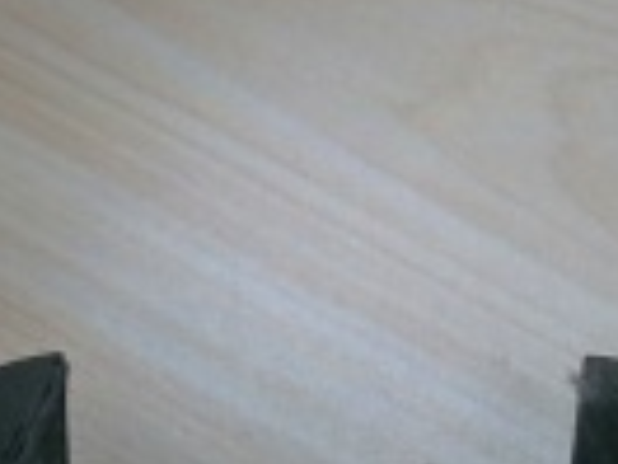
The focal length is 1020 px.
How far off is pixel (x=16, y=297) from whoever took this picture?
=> 0.125 metres
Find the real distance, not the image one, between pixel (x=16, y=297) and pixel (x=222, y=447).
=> 0.033 metres
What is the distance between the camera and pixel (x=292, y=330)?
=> 0.125 metres
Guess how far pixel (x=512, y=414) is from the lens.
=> 0.119 metres
